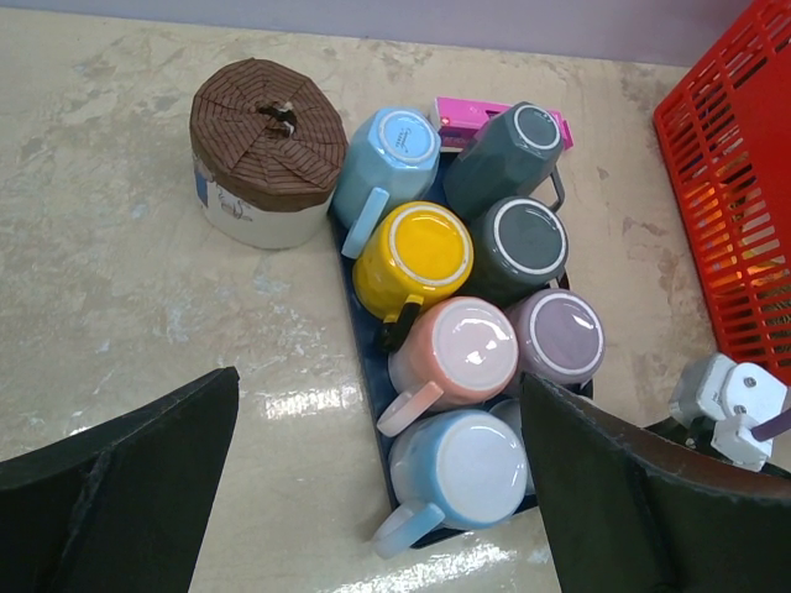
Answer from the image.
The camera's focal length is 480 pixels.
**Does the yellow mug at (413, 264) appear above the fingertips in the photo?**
Yes.

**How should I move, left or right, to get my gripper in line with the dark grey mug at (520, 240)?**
Right.

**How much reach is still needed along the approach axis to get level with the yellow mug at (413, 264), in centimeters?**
19.1 centimeters.

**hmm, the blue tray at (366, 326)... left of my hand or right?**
Left.

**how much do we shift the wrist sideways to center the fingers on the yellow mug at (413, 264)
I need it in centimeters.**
1.7 centimeters right.

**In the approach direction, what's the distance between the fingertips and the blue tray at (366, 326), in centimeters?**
19.3 centimeters.

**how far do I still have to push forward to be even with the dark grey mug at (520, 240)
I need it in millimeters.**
233 millimeters.

